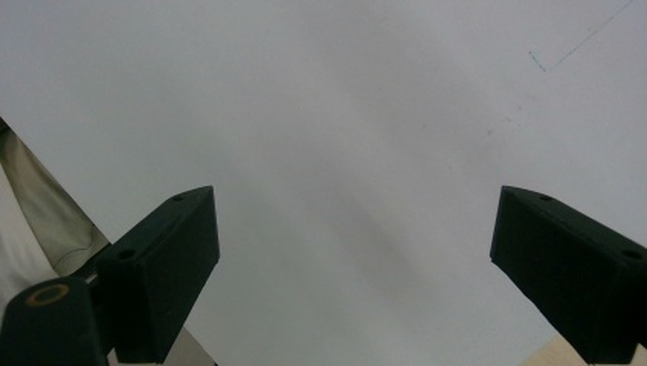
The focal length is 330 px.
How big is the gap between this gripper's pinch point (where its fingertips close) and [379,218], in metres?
0.073

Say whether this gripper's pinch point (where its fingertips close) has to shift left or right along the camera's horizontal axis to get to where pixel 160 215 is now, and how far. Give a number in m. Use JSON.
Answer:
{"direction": "left", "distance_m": 0.047}

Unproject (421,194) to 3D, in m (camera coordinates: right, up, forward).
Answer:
(0.054, -0.006, 0.180)

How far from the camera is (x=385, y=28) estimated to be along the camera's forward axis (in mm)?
178

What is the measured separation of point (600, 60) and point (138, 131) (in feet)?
0.832

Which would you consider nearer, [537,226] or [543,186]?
[537,226]

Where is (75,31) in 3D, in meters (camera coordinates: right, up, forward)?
(-0.134, 0.082, 0.178)

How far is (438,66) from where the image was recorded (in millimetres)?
178

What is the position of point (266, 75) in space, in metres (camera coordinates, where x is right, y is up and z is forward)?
(-0.031, 0.058, 0.179)

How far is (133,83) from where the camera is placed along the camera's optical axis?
17.9 centimetres

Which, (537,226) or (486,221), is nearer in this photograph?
(537,226)

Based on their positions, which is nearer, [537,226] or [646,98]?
[537,226]

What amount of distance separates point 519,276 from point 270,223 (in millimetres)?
123

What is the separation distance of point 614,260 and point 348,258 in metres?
0.129

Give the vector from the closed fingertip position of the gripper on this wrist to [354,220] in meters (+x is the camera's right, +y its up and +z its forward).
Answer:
(0.008, -0.014, 0.068)

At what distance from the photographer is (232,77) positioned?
17.9 cm

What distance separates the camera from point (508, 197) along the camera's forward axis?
91mm

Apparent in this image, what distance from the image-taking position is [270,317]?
18.2 centimetres

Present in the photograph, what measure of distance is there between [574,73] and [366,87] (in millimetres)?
113

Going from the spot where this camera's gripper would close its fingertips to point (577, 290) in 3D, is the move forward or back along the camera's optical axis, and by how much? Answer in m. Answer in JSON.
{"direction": "back", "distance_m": 0.042}

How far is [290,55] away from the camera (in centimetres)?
17.8

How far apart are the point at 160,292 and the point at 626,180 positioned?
23.0 cm

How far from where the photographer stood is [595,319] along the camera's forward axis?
0.217 ft

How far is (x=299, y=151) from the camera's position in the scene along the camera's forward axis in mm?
180

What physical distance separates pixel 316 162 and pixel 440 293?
0.099 m
